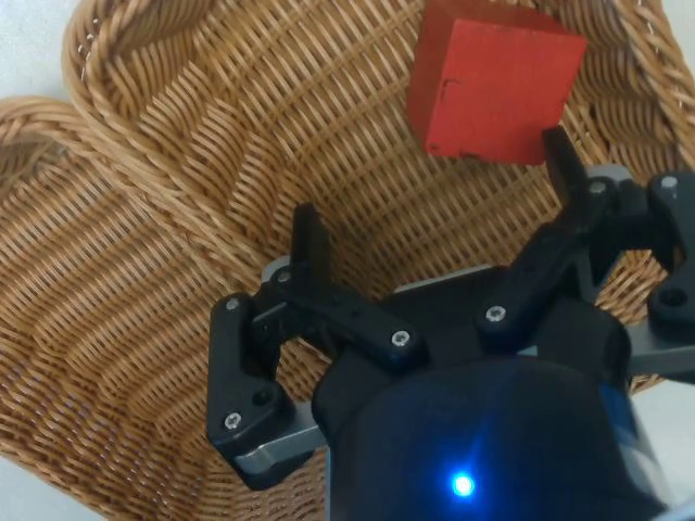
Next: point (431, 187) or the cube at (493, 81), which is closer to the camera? The cube at (493, 81)
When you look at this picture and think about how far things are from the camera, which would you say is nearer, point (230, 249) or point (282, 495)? Point (230, 249)
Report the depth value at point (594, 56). 10.7 inches
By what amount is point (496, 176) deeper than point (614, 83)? 1.9 inches
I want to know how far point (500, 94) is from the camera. 9.5 inches
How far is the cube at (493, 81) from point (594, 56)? 2.5 inches
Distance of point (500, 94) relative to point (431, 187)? 3.5 inches
